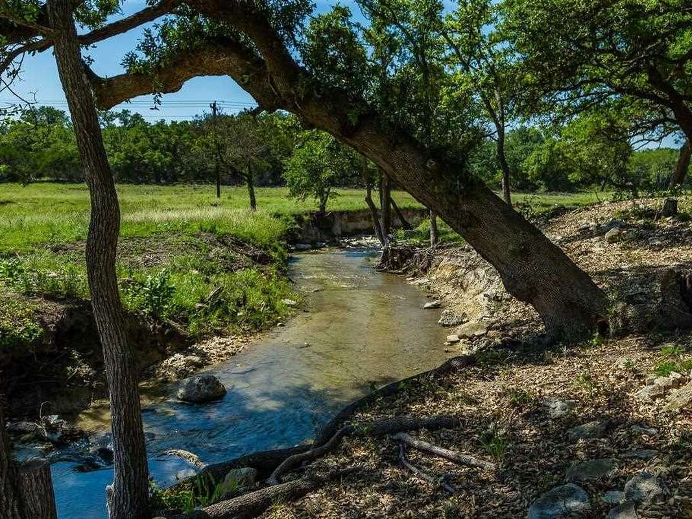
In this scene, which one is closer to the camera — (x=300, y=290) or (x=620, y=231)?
(x=620, y=231)

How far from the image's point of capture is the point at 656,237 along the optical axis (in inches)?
541

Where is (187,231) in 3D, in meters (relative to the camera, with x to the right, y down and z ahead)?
(-6.63, -1.18, 21.30)

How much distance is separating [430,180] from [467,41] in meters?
10.8

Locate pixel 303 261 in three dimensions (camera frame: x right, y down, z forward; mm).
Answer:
(-2264, 123, 26885)

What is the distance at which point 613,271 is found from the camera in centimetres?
1179

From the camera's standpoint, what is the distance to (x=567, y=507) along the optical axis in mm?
3682

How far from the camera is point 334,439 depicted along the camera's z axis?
6069mm

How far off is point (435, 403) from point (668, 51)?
526 inches

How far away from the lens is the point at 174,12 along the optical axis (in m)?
7.80

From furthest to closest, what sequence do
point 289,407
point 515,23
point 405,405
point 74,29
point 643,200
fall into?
point 643,200, point 515,23, point 289,407, point 405,405, point 74,29

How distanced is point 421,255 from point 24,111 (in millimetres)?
18841

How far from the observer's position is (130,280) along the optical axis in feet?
41.3

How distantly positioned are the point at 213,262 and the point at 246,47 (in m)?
10.5

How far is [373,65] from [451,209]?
8.87 feet

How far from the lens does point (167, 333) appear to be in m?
11.8

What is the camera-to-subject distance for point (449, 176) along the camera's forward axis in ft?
26.2

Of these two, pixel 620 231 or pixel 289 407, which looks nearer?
pixel 289 407

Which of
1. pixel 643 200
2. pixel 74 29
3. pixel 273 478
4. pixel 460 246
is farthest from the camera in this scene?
pixel 460 246

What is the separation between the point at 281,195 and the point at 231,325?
146 ft

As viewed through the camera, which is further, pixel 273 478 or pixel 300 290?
pixel 300 290

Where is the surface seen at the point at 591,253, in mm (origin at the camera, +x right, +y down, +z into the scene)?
(6922, -172, 14435)

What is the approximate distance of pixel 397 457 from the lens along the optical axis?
211 inches
